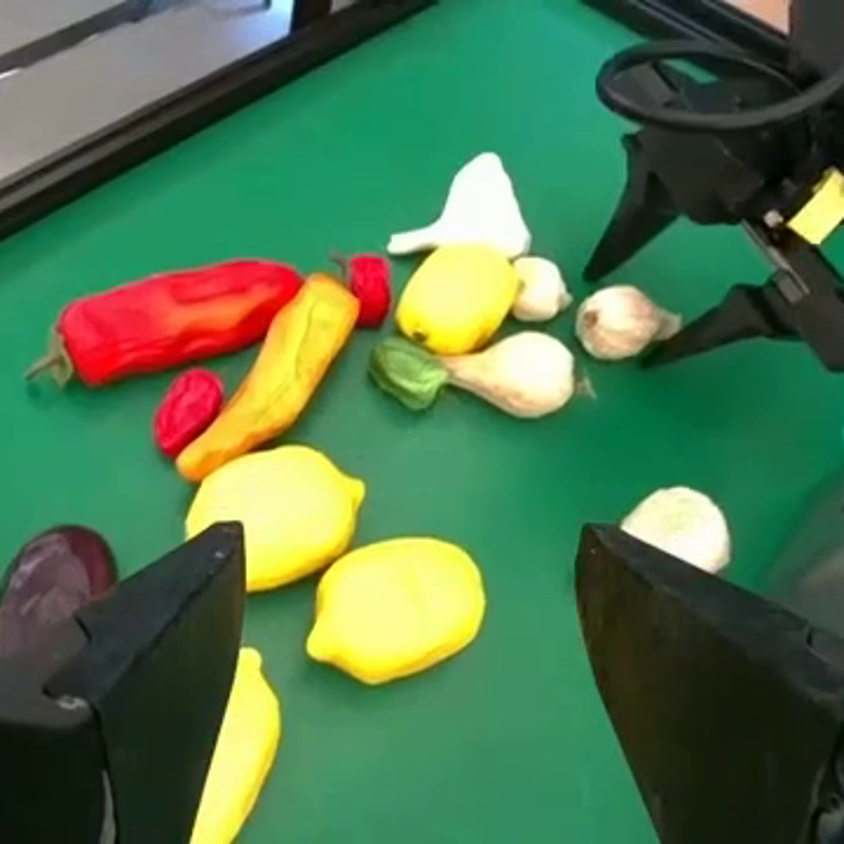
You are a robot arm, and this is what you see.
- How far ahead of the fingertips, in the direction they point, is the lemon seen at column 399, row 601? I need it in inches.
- 5.2 in.
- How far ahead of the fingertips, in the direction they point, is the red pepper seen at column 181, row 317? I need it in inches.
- 9.2 in.
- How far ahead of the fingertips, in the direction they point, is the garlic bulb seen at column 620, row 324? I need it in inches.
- 11.1 in.
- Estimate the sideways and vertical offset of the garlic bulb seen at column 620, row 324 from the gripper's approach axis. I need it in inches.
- 5.5 in right, 1.0 in down.
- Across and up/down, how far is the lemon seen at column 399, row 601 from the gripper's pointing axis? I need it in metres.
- 0.017 m right, 0.091 m down.
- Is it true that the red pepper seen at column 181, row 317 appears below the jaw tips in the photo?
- No.
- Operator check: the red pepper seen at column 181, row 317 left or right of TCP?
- Left.
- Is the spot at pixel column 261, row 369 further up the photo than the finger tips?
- Yes.
